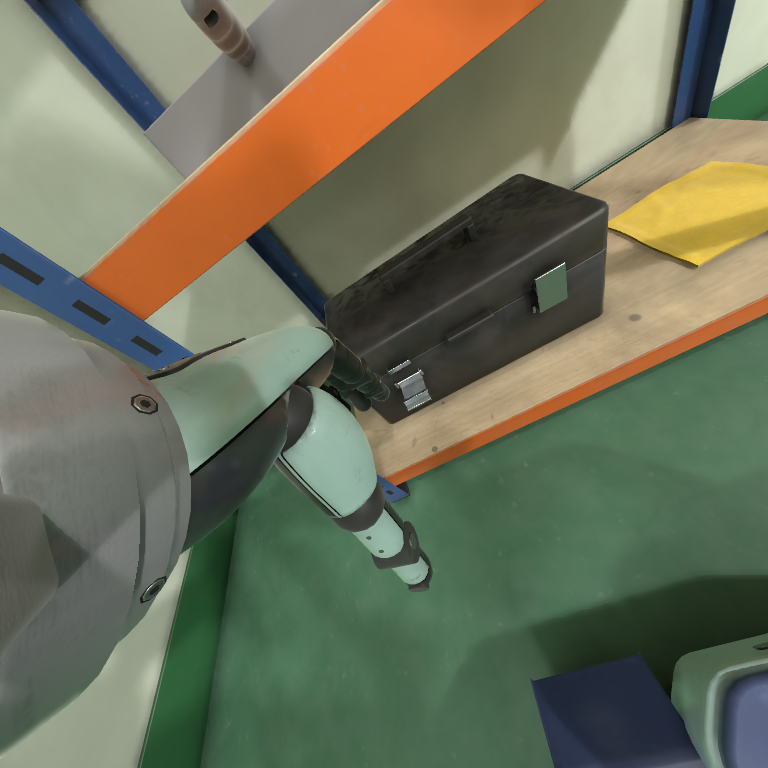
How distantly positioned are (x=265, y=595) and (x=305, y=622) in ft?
0.40

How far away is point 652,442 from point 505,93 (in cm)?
64.7

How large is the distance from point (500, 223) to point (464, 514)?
458 mm

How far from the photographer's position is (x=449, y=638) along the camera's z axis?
15.96 inches

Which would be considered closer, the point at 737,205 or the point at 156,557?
the point at 156,557

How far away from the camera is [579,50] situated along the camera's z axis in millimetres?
505

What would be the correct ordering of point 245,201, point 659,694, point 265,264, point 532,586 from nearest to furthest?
point 245,201 → point 659,694 → point 532,586 → point 265,264

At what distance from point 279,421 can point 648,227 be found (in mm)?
698

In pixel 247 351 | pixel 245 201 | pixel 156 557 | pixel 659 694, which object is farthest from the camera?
pixel 659 694

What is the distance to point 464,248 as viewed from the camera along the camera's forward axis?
1.383 feet

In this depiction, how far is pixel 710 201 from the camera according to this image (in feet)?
1.52

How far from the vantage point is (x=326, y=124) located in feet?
0.55

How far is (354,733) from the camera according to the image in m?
0.40

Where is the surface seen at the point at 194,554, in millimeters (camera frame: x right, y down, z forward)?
(-410, 369, 620)

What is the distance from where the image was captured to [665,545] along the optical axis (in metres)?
0.35

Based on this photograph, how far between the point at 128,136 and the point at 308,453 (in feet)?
2.26

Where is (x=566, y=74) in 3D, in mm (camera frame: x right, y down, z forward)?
(333, -565, 524)

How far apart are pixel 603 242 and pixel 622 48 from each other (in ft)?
1.57

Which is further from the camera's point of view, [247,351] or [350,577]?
[350,577]

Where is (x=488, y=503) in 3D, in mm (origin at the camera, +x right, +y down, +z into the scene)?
(174, 198, 476)

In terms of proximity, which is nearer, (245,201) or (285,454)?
(285,454)

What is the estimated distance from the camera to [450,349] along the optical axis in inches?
16.94

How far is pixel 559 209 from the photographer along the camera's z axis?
0.36m
